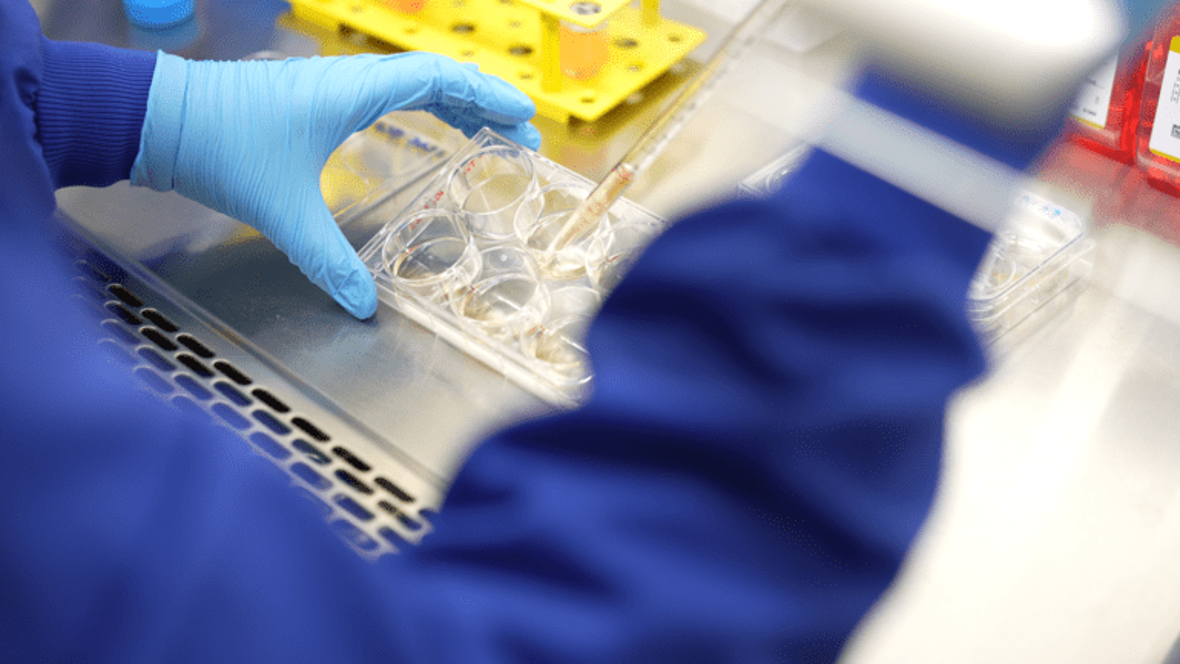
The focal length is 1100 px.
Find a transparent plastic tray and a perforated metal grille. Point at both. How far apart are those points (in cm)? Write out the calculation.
Transparent plastic tray: pixel (505, 264), depth: about 45.3 cm
Perforated metal grille: pixel (252, 416), depth: about 41.0 cm
Difference in the image plane: about 10.8 cm
Depth difference = 45.3 - 41.0 = 4.3 cm
Straight-line distance = sqrt(difference in the image plane^2 + depth difference^2) = sqrt(10.8^2 + 4.3^2) = 11.6 cm
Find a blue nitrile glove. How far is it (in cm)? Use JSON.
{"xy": [293, 138], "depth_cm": 45.9}
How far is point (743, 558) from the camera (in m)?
0.288
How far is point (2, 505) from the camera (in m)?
0.252
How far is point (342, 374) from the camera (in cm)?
42.8
